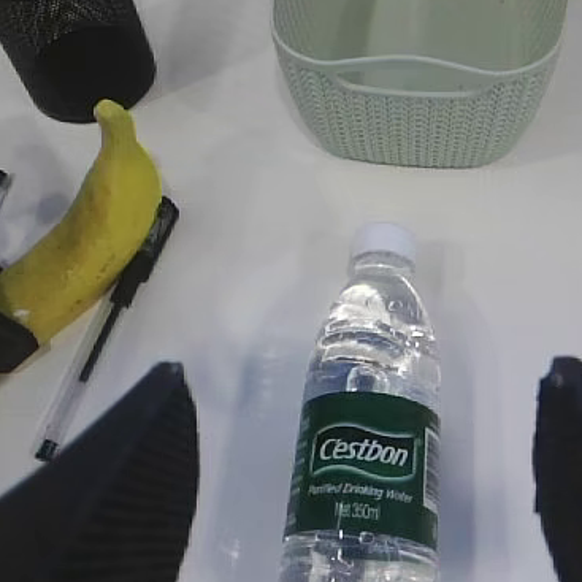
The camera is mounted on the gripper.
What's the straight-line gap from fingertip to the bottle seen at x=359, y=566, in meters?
around 0.19 meters
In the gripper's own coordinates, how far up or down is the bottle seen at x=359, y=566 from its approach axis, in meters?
down: 0.16 meters
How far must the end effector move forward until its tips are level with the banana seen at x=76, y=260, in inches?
around 10 inches
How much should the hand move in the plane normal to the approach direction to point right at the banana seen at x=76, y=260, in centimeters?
left: 13 centimeters / down: 10 centimeters
